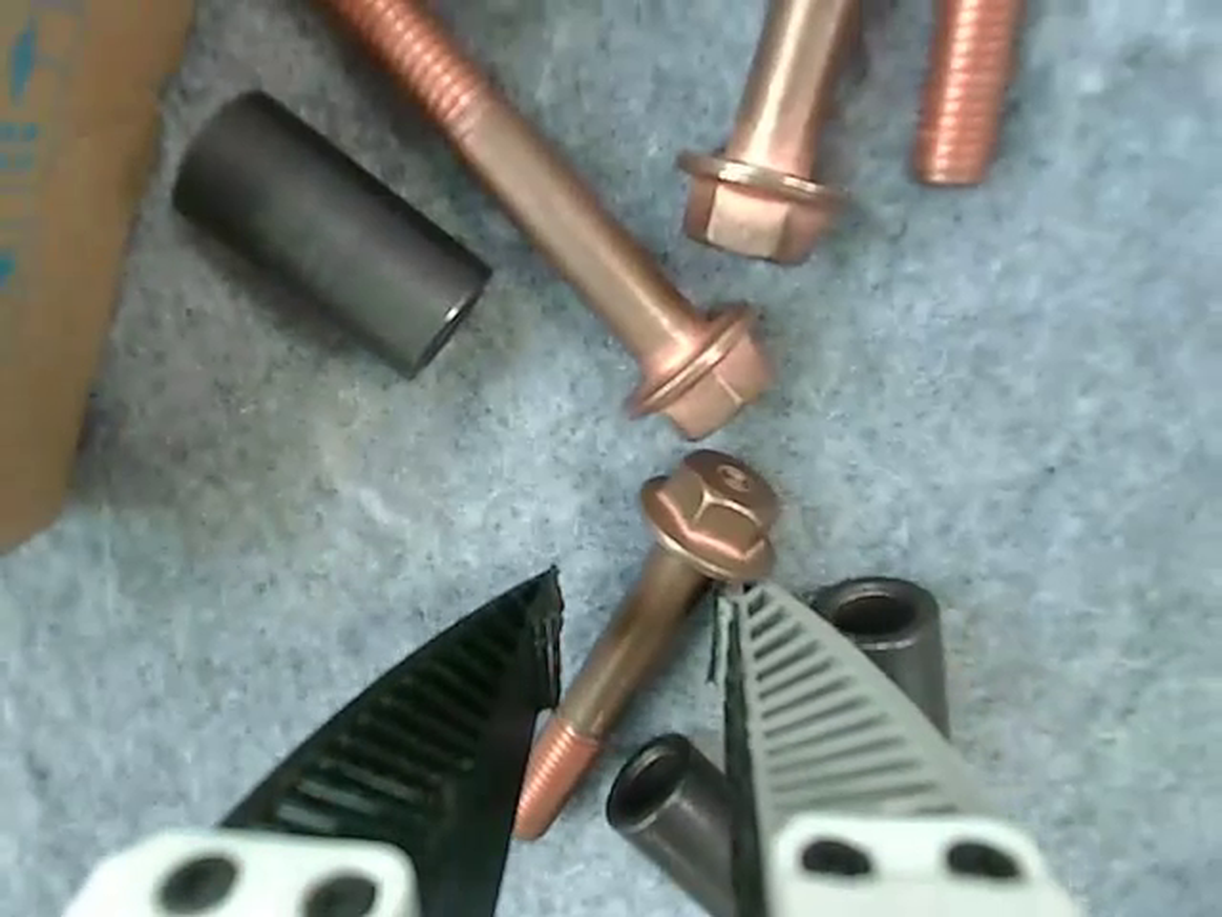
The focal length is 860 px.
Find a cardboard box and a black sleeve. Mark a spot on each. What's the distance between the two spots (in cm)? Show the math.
Cardboard box: pixel (56, 247), depth ≈ 9.7 cm
Black sleeve: pixel (325, 232), depth ≈ 9.8 cm
Difference across the image ≈ 3.0 cm
Depth difference = 9.8 − 9.7 = 0.1 cm
Straight-line distance = √(difference across the image² + depth difference²) = √(3.0² + 0.1²) = 3.0 cm
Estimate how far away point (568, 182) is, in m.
0.101
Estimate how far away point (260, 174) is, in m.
0.096
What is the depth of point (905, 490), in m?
0.120
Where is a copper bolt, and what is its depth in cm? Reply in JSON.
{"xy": [659, 614], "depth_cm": 12.3}
